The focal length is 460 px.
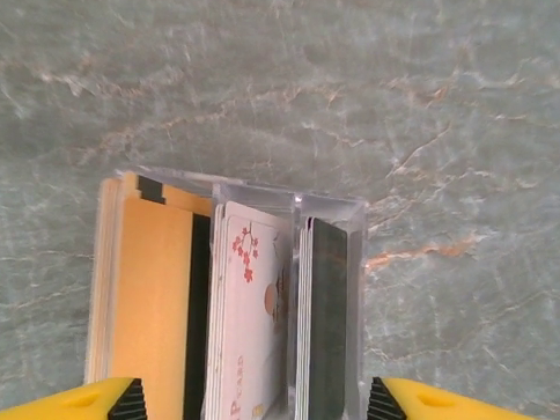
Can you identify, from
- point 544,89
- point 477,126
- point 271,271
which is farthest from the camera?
point 544,89

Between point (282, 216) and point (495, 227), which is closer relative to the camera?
point (282, 216)

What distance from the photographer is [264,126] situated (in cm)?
22.9

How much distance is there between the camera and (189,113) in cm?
21.8

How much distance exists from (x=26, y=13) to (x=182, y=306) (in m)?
0.154

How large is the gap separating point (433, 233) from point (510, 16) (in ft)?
0.492

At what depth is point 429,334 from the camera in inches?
9.57

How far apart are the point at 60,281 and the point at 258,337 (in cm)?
9.0

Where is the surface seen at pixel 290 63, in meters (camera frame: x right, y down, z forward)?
(0.005, -0.076, 0.240)

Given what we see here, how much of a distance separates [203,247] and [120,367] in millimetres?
54

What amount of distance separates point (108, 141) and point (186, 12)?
77 millimetres

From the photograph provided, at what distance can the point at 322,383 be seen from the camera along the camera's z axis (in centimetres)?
17.7

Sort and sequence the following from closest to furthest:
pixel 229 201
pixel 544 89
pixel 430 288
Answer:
pixel 229 201 → pixel 430 288 → pixel 544 89

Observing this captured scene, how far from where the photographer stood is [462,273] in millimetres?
255

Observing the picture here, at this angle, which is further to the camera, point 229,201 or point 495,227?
point 495,227

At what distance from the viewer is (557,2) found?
30.8cm

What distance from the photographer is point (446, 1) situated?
0.279 m

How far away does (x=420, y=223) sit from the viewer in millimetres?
251

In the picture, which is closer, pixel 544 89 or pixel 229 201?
pixel 229 201

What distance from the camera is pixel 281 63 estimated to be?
0.238 m

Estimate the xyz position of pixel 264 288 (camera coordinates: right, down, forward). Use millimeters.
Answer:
(-6, 30, 174)

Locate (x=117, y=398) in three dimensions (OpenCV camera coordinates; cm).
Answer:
(-3.0, 3.5, 8.0)

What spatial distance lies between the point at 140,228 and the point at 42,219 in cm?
8.1
